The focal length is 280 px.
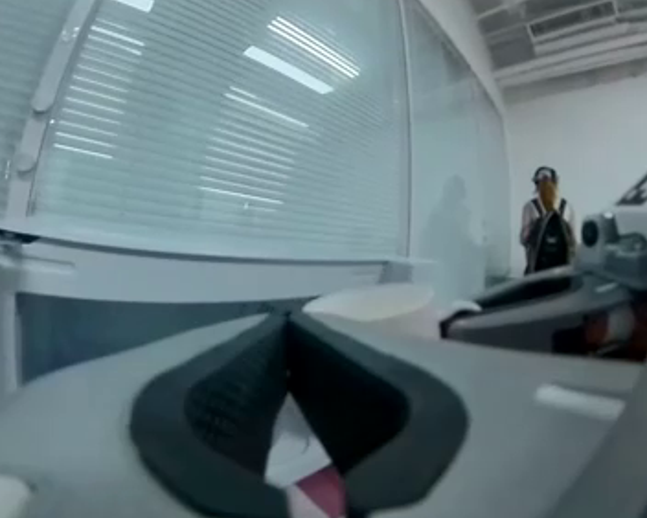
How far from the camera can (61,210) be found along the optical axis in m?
0.356

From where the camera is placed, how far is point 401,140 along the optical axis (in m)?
1.138

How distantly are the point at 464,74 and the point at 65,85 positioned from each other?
2536 mm

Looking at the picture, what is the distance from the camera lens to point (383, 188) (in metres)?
1.057

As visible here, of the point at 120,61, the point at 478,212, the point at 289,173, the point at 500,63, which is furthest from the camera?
the point at 500,63

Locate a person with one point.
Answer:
[541, 226]

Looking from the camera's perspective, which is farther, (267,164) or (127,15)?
(267,164)

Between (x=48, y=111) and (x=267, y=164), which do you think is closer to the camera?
(x=48, y=111)

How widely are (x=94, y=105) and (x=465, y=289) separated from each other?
83.80 inches

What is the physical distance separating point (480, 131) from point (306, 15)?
6.551 feet

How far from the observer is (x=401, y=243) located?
1187 mm

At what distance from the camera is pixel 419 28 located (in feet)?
4.256

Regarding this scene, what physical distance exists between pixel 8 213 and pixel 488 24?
4.360m

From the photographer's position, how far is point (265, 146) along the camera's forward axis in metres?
0.662

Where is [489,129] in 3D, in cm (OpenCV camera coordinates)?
(165.2, -112.9, 235.4)

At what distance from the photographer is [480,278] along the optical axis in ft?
7.061

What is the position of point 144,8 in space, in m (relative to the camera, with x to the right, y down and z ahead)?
(-0.382, -0.536, 0.358)

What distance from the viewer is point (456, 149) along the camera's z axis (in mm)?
1655
